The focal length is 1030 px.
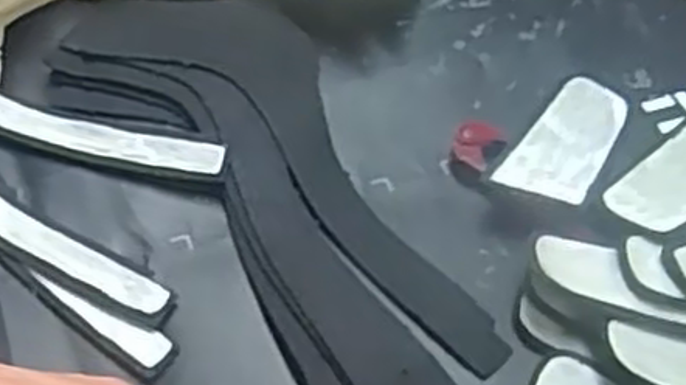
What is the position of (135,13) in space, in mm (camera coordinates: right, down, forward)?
(-78, -68, 389)

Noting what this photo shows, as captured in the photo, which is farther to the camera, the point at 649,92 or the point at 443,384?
the point at 649,92

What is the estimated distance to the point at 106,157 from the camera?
351mm

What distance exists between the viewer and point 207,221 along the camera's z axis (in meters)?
0.344

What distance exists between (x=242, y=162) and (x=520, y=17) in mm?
125

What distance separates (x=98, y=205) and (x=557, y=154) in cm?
15.5

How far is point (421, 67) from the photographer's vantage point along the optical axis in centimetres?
38.1

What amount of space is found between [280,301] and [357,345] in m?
0.027

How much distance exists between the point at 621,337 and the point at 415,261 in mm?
68

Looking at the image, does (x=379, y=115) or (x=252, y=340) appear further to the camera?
(x=379, y=115)

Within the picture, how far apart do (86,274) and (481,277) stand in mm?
126

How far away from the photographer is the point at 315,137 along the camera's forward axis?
0.357 meters

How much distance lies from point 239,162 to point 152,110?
0.133 feet

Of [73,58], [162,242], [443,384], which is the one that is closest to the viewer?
[443,384]

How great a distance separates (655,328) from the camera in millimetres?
309

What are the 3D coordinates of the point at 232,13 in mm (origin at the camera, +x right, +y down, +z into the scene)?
(-42, -68, 393)

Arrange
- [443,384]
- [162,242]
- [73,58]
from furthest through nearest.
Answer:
1. [73,58]
2. [162,242]
3. [443,384]

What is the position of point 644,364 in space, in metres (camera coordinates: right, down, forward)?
(0.086, 0.049, 0.299)

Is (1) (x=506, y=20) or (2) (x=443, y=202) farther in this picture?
(1) (x=506, y=20)

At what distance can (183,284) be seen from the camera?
0.328m

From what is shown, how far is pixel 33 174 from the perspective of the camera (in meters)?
0.351

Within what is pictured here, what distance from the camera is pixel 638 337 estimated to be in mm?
306

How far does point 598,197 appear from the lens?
339 millimetres
